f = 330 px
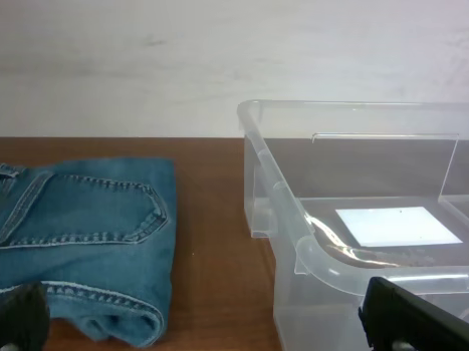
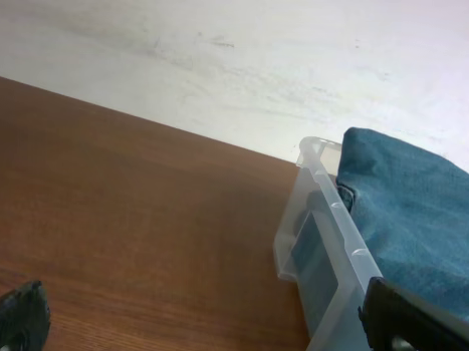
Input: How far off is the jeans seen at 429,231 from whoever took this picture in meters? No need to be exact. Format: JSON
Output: {"value_m": 0.28}
